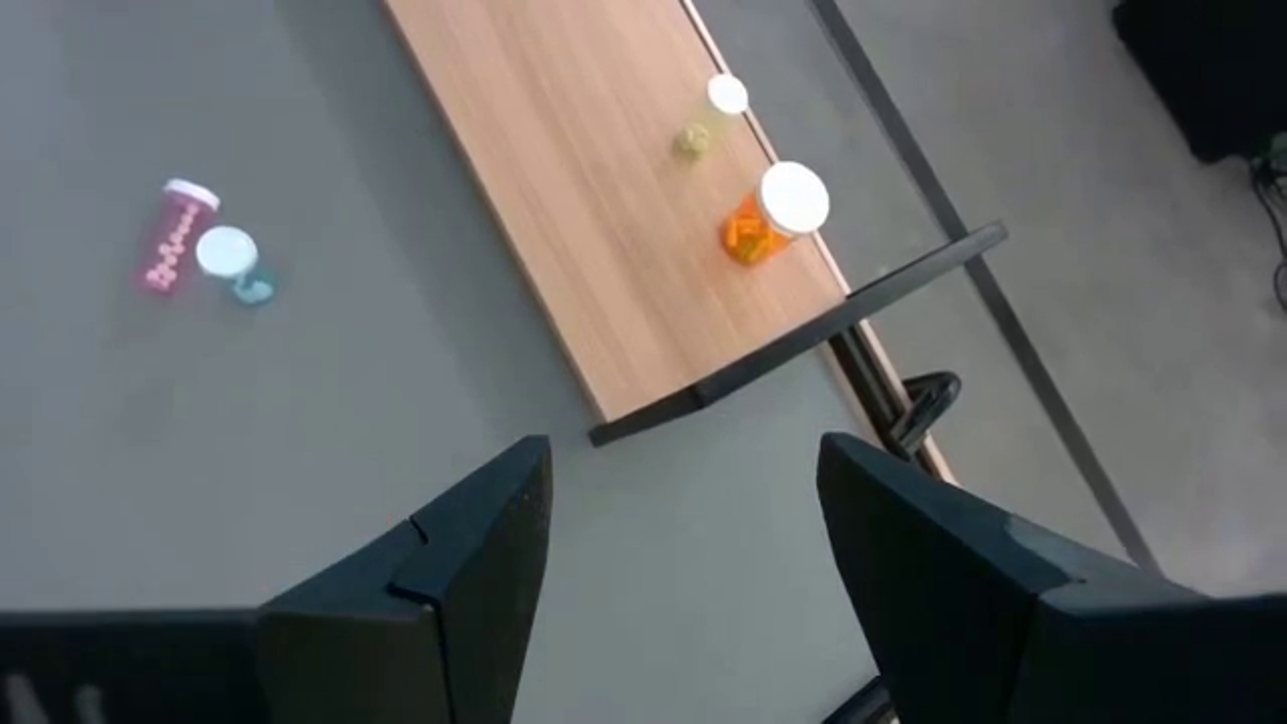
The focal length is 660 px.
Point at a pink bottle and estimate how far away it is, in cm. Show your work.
Position in the image: (190, 202)
Edge pixels: (156, 289), (195, 186)
Apparent size = √((195 − 156)² + (289 − 186)²) = 110 px
Physical size ≈ 6.3 cm
Distance = focal length × physical size ÷ apparent size = 660 × 6.3 ÷ 110 = 37.8 cm
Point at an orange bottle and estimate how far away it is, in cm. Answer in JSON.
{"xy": [785, 210], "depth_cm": 37.7}
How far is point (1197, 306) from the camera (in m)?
1.83
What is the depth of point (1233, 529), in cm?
167.6
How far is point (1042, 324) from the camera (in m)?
1.65
